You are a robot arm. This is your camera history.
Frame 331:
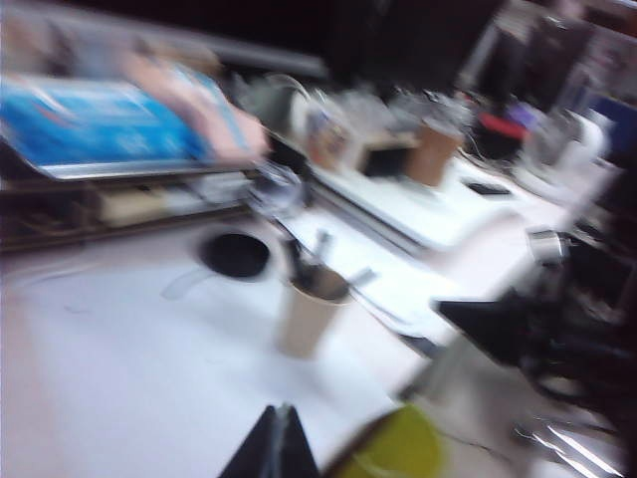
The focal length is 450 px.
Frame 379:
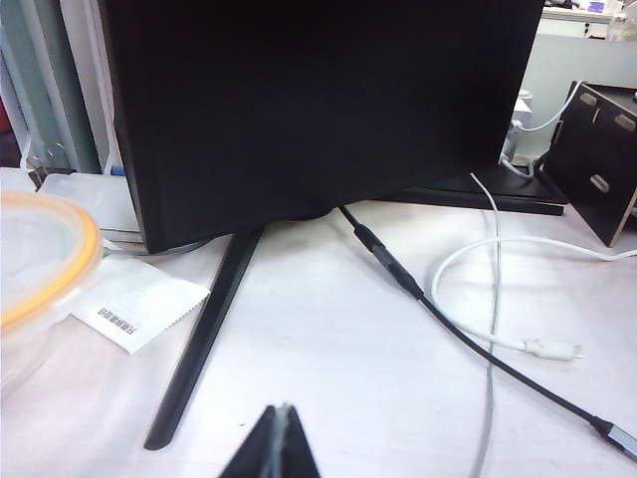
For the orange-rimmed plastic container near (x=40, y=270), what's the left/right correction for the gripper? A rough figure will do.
Left: 145 mm
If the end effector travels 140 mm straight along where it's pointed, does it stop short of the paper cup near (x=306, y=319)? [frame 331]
Yes
